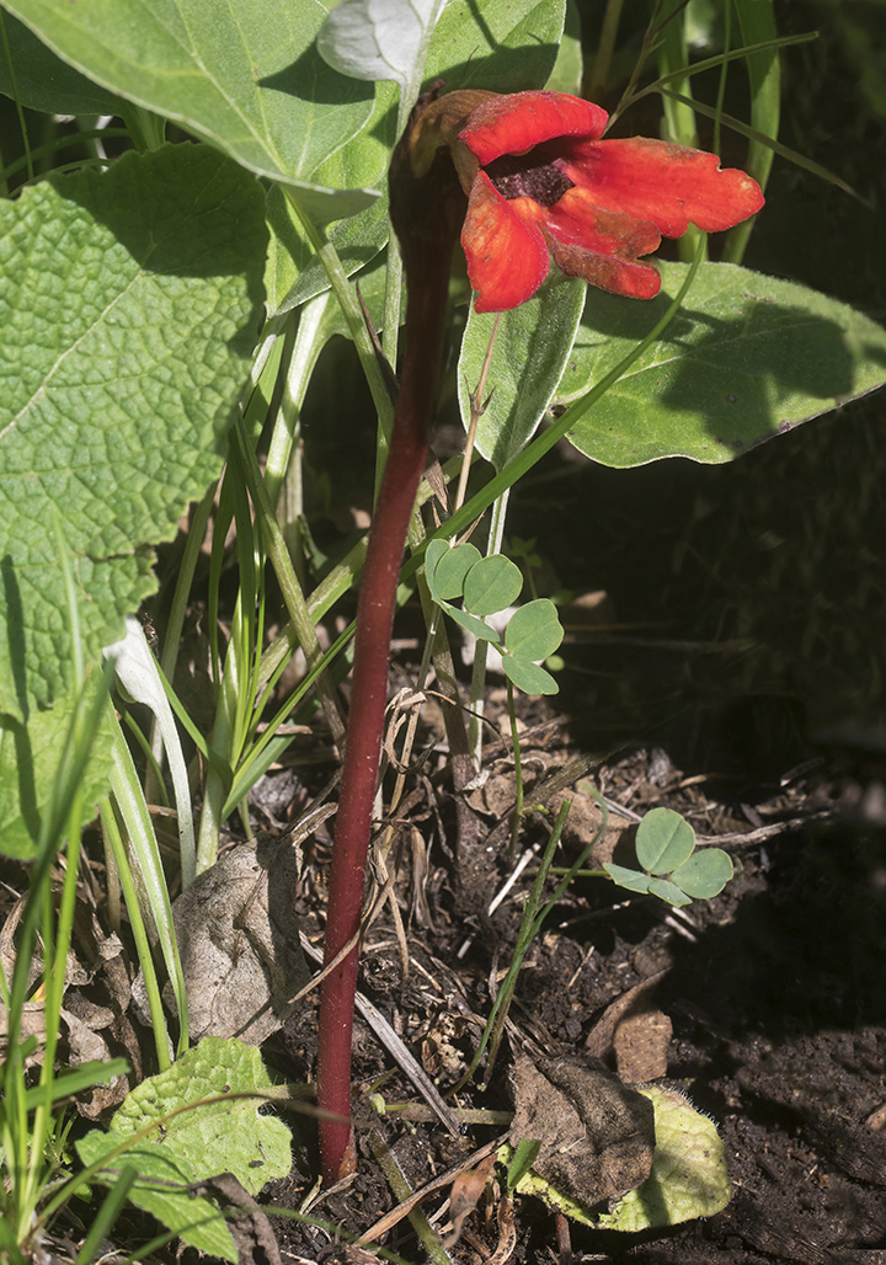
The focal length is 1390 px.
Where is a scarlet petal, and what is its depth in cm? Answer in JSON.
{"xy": [662, 185], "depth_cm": 23.6}
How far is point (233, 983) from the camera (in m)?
0.28
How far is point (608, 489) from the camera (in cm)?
39.2
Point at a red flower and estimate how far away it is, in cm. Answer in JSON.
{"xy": [571, 193], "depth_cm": 24.1}
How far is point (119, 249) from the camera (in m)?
0.25
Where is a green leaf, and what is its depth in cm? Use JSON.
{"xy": [519, 364], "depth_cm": 29.2}
